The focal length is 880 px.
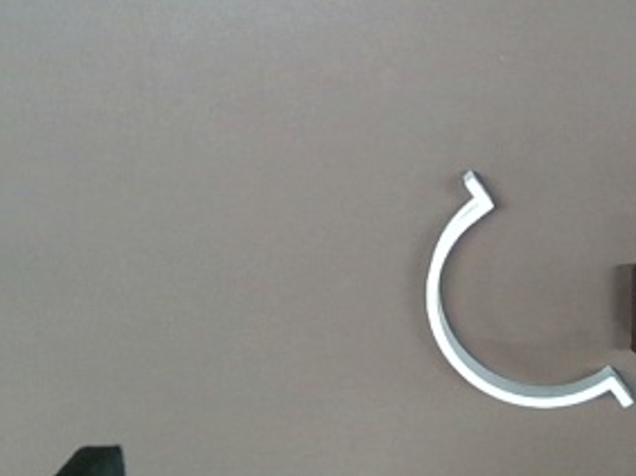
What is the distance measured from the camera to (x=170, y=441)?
2.330ft

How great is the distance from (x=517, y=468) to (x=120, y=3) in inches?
17.70

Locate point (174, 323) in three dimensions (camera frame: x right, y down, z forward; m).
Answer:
(-0.106, 0.063, 0.687)

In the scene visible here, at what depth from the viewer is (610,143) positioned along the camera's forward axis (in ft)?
1.935

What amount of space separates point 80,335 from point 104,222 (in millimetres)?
92

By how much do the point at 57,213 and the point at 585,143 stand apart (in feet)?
1.293

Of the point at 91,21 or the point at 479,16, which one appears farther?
the point at 91,21

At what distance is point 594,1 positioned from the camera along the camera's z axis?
0.571m

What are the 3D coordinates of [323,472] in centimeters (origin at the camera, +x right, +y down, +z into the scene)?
(0.6, 17.9, 69.0)

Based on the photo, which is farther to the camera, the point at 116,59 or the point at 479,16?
the point at 116,59

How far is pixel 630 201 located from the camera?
0.596m

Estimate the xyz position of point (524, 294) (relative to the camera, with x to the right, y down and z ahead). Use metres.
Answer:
(0.150, 0.041, 0.627)

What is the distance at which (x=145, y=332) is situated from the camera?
2.277 feet

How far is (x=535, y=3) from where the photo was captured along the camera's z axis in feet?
1.902

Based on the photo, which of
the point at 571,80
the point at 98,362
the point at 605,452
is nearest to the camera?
the point at 571,80

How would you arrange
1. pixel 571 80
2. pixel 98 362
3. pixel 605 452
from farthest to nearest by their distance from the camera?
pixel 98 362, pixel 605 452, pixel 571 80

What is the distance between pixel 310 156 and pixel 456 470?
26.1 centimetres

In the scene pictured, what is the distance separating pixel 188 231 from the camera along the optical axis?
2.195ft

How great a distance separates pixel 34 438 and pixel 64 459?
0.028m

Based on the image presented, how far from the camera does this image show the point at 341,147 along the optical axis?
0.631 metres

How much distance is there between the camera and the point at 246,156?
647 mm

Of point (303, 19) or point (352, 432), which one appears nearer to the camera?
point (303, 19)

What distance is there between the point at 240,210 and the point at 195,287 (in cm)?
6.9
